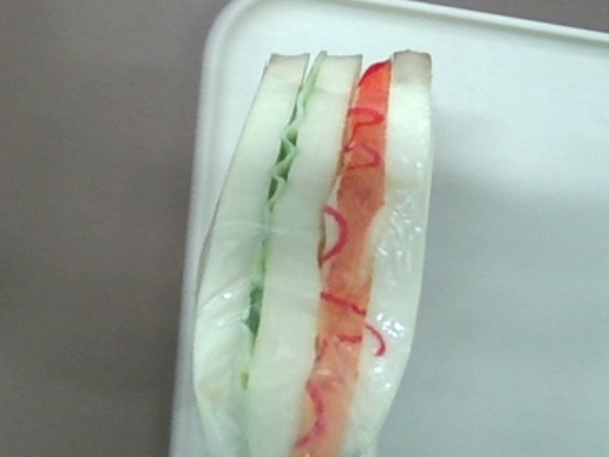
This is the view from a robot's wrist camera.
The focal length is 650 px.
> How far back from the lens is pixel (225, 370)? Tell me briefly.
Maybe 14.0 cm.
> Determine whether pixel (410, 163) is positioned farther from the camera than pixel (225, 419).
Yes
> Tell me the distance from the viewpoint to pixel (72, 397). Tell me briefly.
Approximately 32.8 cm.
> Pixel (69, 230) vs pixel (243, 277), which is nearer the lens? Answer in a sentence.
I'd say pixel (243, 277).
